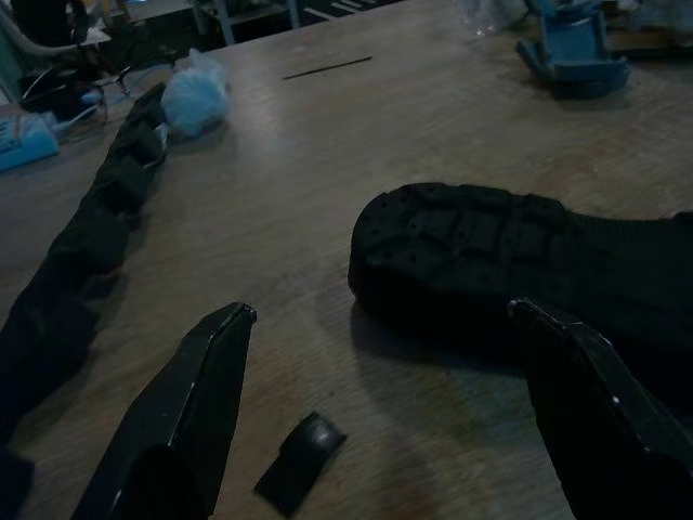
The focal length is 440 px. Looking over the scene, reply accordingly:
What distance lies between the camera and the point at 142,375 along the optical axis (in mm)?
202

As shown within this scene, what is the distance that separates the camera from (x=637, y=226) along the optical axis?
0.194 meters

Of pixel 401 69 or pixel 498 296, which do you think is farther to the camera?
pixel 401 69

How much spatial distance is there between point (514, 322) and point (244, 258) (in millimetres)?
179

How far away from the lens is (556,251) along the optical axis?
0.181 meters

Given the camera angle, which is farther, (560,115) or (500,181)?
(560,115)

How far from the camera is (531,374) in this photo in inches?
3.84

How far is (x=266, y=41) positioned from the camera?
576 mm

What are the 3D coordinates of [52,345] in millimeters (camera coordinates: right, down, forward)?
(-132, 39, 194)

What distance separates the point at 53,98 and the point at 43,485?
0.377 meters

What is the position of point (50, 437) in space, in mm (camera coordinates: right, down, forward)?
(-126, 76, 185)

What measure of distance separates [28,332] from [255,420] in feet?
0.361

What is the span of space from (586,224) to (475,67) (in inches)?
11.06

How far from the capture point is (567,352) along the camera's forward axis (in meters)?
0.082

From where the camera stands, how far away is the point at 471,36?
1.604 feet

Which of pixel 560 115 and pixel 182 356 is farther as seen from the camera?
pixel 560 115

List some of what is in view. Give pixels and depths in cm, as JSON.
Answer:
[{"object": "small black scrap", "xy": [300, 463], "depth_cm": 16.1}]

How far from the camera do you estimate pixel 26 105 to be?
406 millimetres
